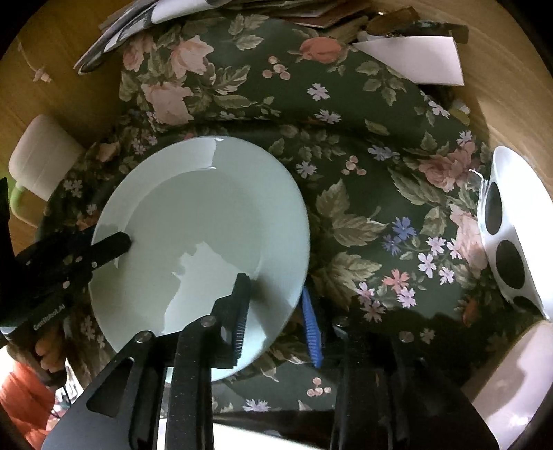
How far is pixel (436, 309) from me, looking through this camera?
9.6 centimetres
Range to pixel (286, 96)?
10.6 centimetres
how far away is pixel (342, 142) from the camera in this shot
14.9 centimetres
